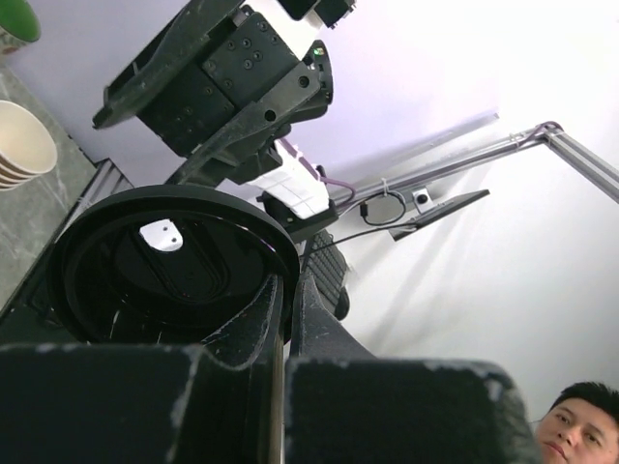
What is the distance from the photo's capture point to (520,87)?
0.889m

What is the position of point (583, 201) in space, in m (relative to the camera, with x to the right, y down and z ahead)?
(0.859, -0.103, 1.168)

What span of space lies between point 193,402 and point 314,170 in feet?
1.744

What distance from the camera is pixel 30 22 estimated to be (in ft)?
1.850

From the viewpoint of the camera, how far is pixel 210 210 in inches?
4.60

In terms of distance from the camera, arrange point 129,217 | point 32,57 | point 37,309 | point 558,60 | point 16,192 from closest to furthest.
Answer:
point 129,217, point 37,309, point 16,192, point 32,57, point 558,60

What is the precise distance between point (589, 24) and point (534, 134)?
0.244m

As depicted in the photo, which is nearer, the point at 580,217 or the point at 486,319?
the point at 580,217

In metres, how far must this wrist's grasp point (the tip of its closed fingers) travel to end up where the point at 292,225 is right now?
0.444

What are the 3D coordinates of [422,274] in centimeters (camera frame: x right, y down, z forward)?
(39.4, 13.7, 130.7)

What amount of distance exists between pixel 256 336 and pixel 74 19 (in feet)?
2.550

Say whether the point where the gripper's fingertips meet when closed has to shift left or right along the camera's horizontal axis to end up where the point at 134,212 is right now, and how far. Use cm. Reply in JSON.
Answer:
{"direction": "left", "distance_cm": 4.7}

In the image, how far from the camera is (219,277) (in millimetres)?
144

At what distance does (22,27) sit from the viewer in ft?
1.792

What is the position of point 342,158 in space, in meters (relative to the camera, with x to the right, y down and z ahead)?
(0.085, -0.189, 0.935)

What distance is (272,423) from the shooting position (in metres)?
0.069

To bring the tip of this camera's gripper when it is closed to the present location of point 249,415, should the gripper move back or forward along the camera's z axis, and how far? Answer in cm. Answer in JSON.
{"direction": "back", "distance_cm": 9.3}

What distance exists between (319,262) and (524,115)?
631mm

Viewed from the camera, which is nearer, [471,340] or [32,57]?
[32,57]

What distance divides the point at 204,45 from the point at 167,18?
20.54 inches

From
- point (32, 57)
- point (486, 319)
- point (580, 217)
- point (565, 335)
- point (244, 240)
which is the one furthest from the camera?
point (565, 335)

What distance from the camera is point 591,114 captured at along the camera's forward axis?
95.9 cm

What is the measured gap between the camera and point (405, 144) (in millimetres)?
937

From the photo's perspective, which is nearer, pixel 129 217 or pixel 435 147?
pixel 129 217

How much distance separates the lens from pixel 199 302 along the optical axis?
0.489ft

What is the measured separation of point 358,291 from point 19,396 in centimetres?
132.1

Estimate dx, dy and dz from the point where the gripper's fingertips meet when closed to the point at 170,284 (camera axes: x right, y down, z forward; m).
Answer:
(-0.046, 0.001, -0.006)
